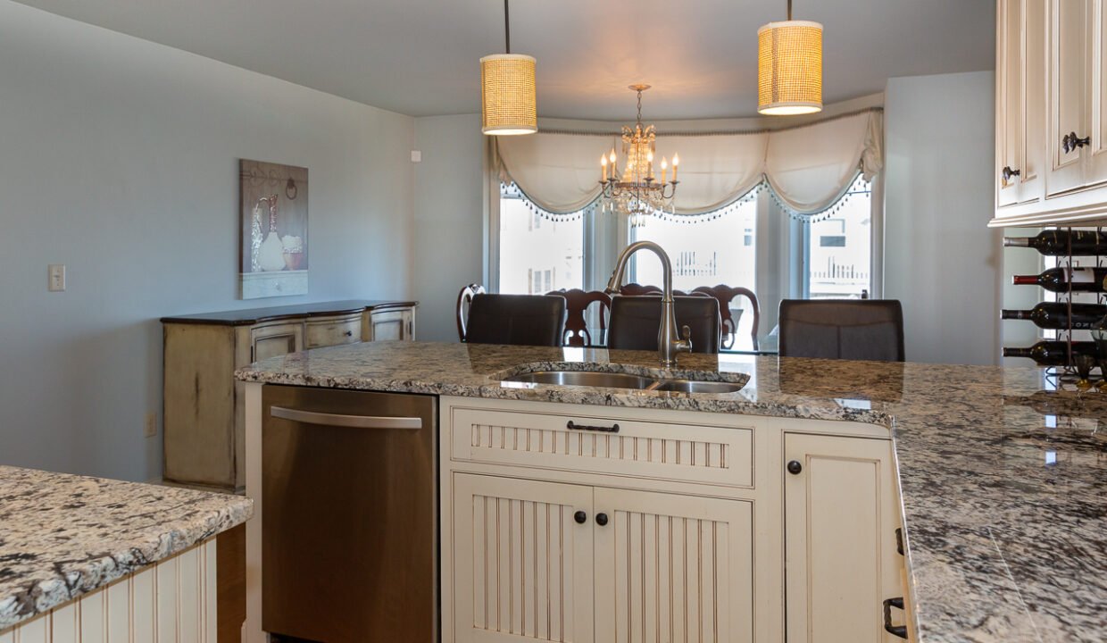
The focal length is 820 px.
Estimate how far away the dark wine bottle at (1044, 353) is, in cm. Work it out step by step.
Edges: (1002, 353), (1098, 353)
True span ≈ 25.6 cm
Span in pixels = 1098 - 1002 = 96 px
Depth = focal length × true span / span in pixels = 820 × 25.6 / 96 = 218.7 cm
